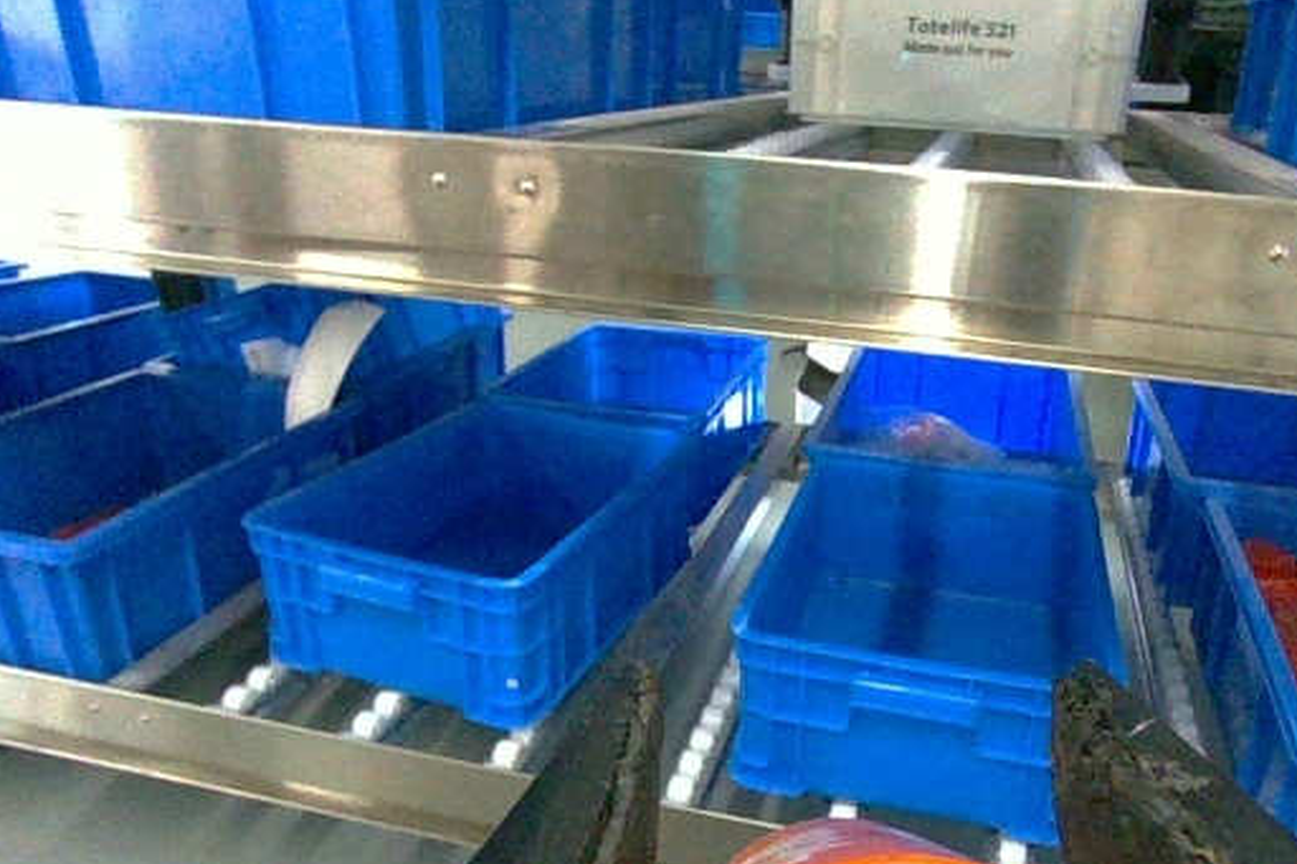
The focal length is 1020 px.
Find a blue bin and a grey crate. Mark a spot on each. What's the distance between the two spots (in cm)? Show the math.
Blue bin: at (913, 616), depth ≈ 117.6 cm
Grey crate: at (941, 19), depth ≈ 110.9 cm
Difference in the image plane ≈ 66.1 cm
Depth difference = 117.6 - 110.9 = 6.7 cm
Distance = √(difference in the image plane² + depth difference²) = √(66.1² + 6.7²) = 66.4 cm
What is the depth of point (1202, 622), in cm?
112.5
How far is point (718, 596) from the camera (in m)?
1.23
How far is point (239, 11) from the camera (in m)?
0.60
